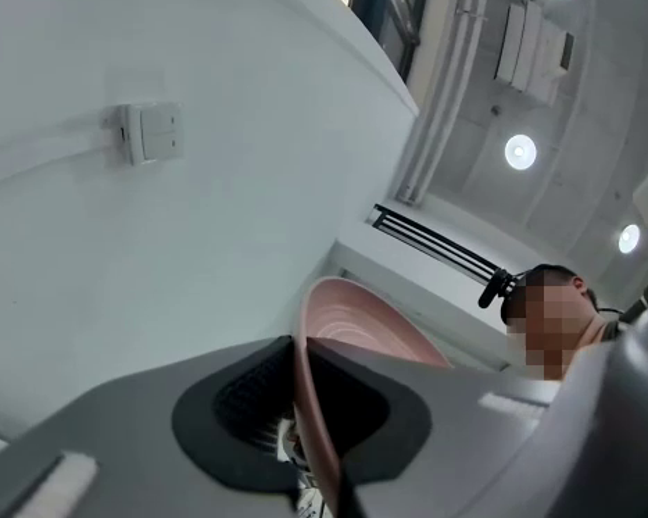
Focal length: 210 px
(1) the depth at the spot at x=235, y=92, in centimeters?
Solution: The camera is 30.2cm from the spot at x=235, y=92.
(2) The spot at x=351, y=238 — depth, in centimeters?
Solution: 164.6cm, roughly.
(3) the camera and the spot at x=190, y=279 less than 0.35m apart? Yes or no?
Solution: no
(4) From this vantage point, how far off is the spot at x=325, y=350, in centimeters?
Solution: It's roughly 9.8cm from the lens.
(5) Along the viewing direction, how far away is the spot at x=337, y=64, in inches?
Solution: 20.6in.
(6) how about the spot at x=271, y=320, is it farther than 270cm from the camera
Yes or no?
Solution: no
